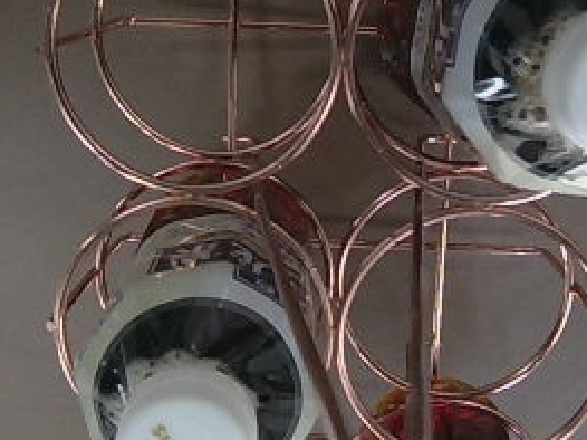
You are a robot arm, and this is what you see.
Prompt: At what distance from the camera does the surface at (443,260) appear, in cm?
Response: 43.6 centimeters.

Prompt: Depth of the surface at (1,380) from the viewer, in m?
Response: 0.501 meters.

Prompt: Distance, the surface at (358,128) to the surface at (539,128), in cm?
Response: 19.7 centimeters.

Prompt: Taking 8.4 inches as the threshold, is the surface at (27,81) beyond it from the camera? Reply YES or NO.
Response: YES.

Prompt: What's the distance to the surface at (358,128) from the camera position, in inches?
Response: 17.0 inches.

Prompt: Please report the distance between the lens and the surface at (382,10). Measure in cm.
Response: 40.8 centimeters.

